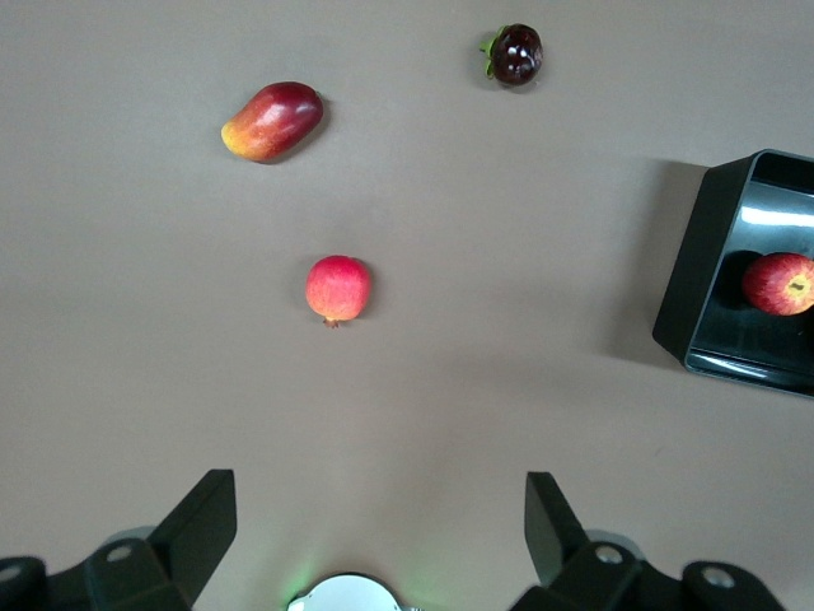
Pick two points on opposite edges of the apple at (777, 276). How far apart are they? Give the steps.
Actual size ≈ 7.2 cm
Opposite edges: (777, 253), (777, 316)
Size in the image = 316 - 253 = 63 px
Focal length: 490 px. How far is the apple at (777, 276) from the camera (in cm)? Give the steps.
Distance from the camera = focal length * actual size / size in the image = 490 * 7.2 / 63 = 56.0 cm
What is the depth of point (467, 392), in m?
0.661
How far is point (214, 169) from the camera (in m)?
0.610
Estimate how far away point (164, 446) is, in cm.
69.1
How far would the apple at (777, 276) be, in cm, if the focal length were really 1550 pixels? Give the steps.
Distance from the camera = focal length * actual size / size in the image = 1550 * 7.2 / 63 = 177.1 cm
